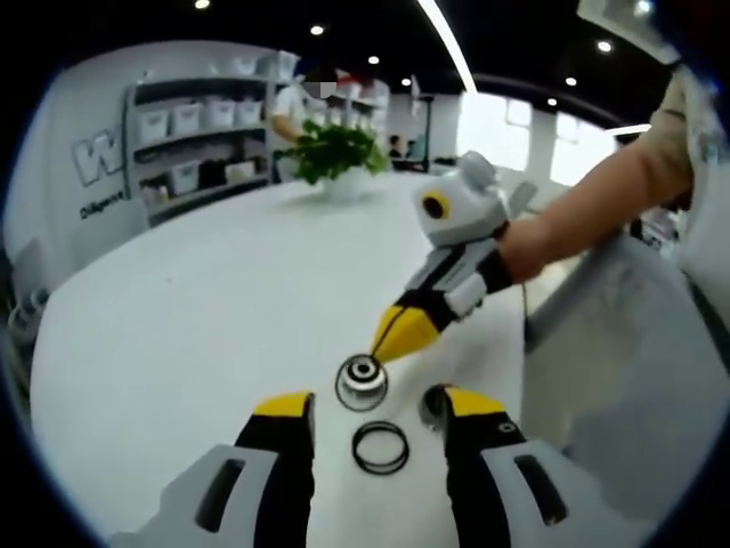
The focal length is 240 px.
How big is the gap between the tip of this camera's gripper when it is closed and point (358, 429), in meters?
0.091

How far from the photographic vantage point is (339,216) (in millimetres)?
678

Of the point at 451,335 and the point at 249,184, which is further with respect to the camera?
the point at 249,184

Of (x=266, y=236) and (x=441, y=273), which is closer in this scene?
(x=441, y=273)

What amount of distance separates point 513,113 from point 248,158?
476.6 cm

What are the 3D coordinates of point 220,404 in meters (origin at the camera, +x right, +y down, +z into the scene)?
(-0.149, 0.121, 0.179)

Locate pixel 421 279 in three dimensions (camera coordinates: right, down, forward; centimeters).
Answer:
(4.4, -0.1, 22.1)

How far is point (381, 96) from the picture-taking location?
3.538 meters

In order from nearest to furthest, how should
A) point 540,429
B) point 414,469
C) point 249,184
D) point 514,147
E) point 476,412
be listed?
1. point 476,412
2. point 414,469
3. point 540,429
4. point 249,184
5. point 514,147

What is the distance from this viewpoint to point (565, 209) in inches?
7.53

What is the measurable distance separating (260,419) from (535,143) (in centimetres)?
542.8

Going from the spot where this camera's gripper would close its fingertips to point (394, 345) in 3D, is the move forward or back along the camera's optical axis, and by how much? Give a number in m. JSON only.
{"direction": "forward", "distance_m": 0.058}

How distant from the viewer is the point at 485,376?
0.742 ft

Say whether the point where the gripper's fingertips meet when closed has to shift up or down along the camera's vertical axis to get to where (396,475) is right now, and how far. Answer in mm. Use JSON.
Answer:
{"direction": "down", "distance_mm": 92}

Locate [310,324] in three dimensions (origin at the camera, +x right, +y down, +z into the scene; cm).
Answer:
(-7.8, 5.5, 29.0)

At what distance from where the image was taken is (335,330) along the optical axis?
11.19 inches

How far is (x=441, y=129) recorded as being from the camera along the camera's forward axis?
13.338ft

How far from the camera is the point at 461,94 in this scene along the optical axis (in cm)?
360.4

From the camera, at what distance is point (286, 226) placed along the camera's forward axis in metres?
0.597

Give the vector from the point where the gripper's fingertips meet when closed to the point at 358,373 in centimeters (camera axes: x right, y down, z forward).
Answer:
(-1.7, 2.6, 9.2)

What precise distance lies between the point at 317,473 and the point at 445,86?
5617 mm

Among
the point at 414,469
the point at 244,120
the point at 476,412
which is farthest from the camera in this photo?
the point at 244,120

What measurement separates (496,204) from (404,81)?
5358mm

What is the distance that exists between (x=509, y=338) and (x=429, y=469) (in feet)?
0.650

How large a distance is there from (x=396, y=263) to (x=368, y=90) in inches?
167.30

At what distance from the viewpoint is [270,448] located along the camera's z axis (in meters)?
0.063

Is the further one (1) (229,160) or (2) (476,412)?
(1) (229,160)
